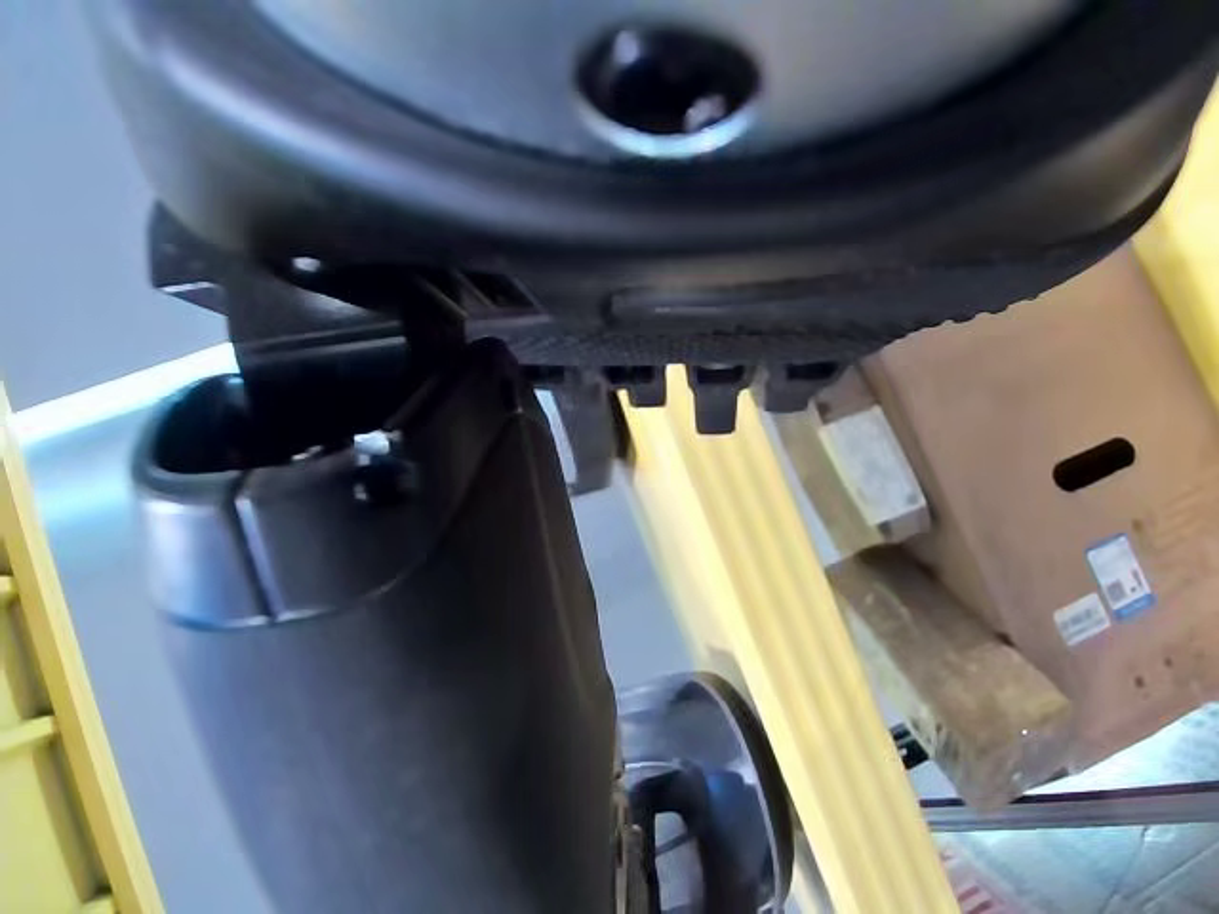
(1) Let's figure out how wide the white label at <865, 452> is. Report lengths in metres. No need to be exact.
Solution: 0.05 metres
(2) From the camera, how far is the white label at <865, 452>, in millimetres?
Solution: 466 millimetres
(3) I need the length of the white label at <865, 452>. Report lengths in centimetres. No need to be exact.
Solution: 9 centimetres
